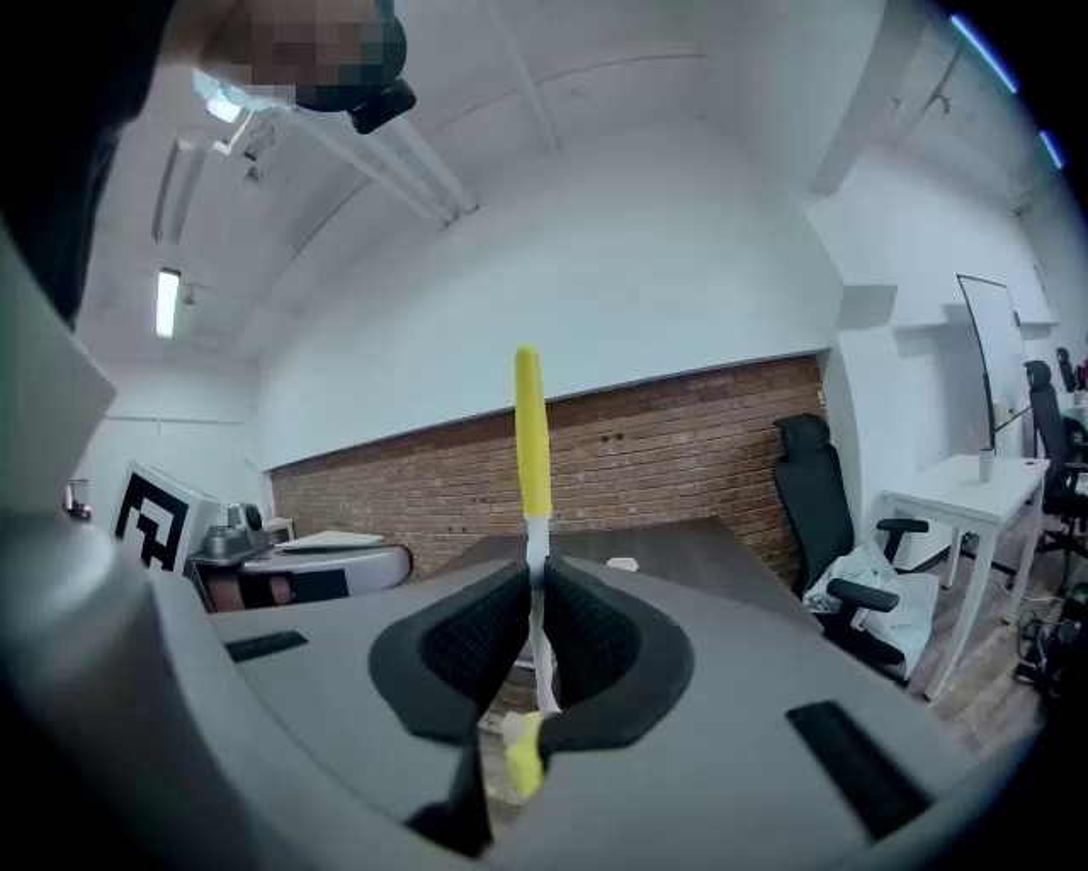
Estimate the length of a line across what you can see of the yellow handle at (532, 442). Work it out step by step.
Physical size ≈ 8.1 cm
Edge pixels: (527, 345), (536, 515)
Size in pixels = sqrt((536 - 527)^2 + (515 - 345)^2) = 170 px
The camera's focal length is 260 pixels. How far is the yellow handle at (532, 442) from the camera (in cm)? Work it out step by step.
Depth = focal length * physical size / size in pixels = 260 * 8.1 / 170 = 12.4 cm
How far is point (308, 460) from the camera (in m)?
1.987
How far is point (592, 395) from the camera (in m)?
1.223
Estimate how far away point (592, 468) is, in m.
1.215
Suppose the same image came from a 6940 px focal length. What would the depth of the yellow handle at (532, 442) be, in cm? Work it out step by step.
Depth = focal length * physical size / size in pixels = 6940 * 8.1 / 170 = 330.7 cm
